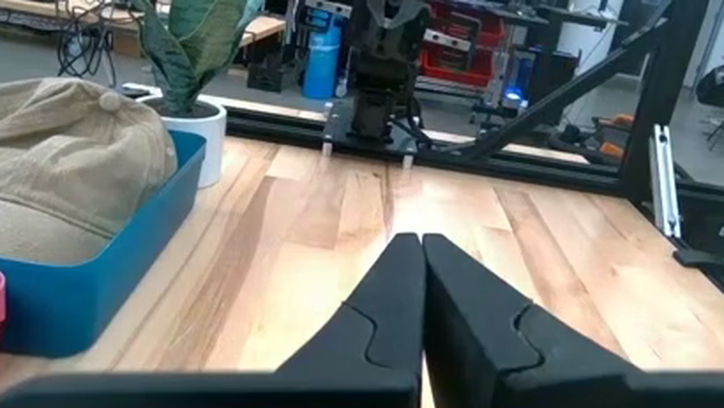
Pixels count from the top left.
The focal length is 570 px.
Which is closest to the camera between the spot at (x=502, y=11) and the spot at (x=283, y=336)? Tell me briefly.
The spot at (x=283, y=336), by the look of it.
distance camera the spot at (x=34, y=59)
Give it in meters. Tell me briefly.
Maybe 3.726 meters.
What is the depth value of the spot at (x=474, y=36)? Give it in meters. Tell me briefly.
Roughly 4.453 meters.
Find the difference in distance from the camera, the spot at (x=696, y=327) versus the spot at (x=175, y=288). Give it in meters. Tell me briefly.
My estimate is 0.068 meters.
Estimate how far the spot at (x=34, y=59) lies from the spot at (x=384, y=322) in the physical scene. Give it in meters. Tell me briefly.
They're about 4.358 meters apart.
